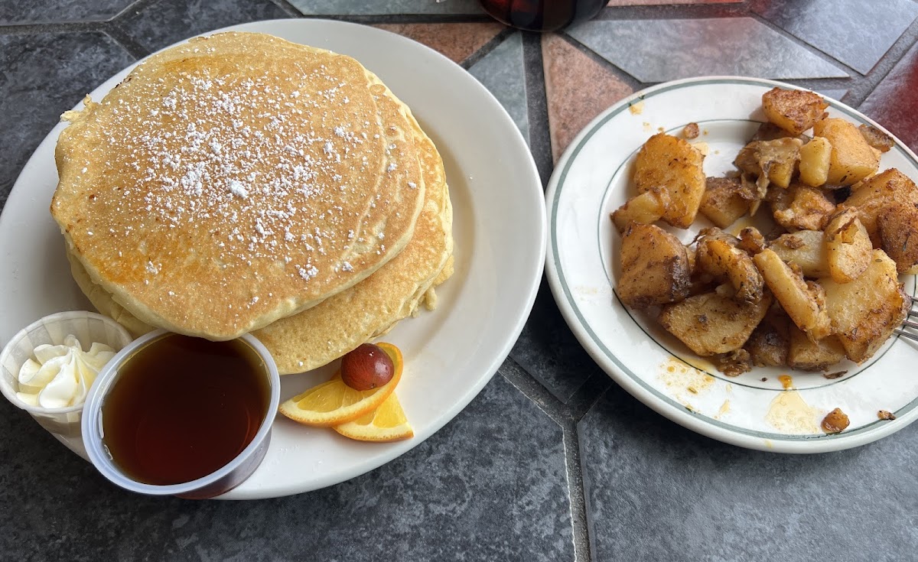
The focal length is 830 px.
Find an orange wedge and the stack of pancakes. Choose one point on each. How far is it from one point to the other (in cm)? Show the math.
Orange wedge: at (340, 397), depth ≈ 35.1 cm
Stack of pancakes: at (255, 199), depth ≈ 34.6 cm
Difference across the image ≈ 9.1 cm
Depth difference = 35.1 - 34.6 = 0.5 cm
Straight-line distance = √(difference across the image² + depth difference²) = √(9.1² + 0.5²) = 9.1 cm
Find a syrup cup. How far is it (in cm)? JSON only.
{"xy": [193, 485], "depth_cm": 30.7}
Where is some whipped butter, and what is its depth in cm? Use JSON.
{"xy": [61, 373], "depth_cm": 32.0}
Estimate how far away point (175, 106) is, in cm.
36.5
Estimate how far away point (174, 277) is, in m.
0.336
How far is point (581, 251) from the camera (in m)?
0.409
